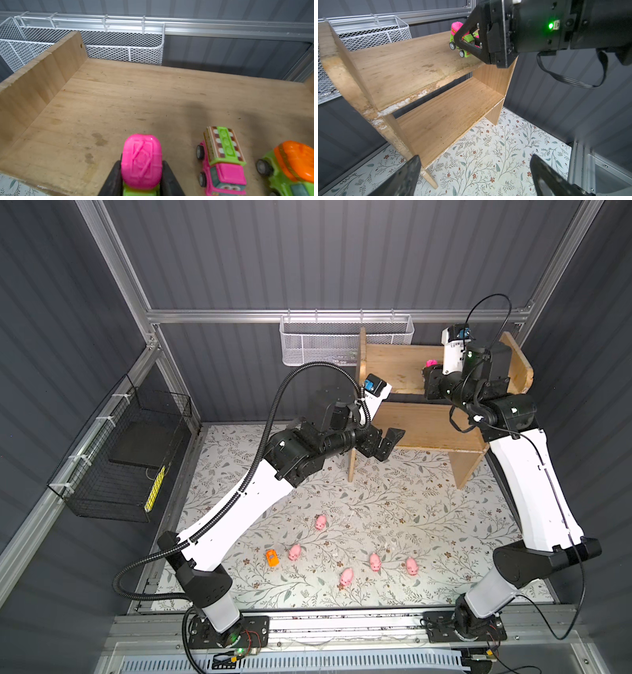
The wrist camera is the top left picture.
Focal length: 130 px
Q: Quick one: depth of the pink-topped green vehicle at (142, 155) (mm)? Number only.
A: 81
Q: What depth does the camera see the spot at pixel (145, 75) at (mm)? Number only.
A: 226
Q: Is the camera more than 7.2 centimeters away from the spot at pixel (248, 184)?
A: Yes
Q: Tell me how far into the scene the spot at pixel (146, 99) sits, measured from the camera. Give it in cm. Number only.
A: 19
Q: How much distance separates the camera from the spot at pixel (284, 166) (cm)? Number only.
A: 12
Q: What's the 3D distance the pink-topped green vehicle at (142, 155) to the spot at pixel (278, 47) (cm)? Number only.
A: 46
